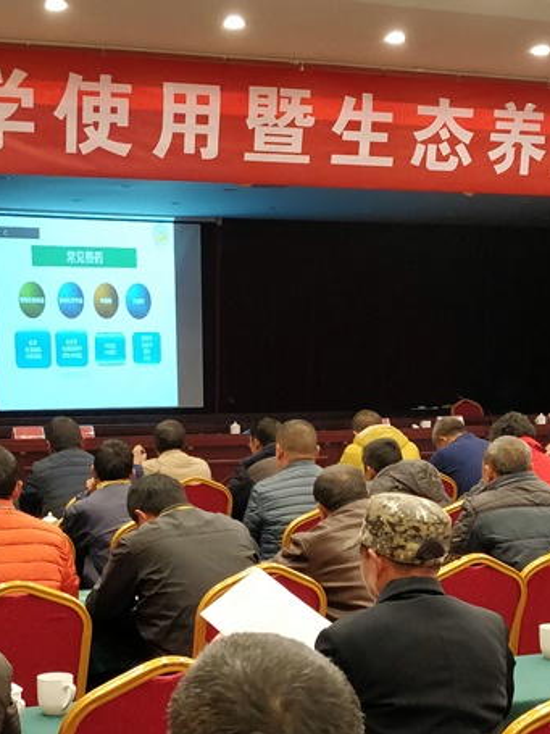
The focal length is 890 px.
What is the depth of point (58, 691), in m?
1.989
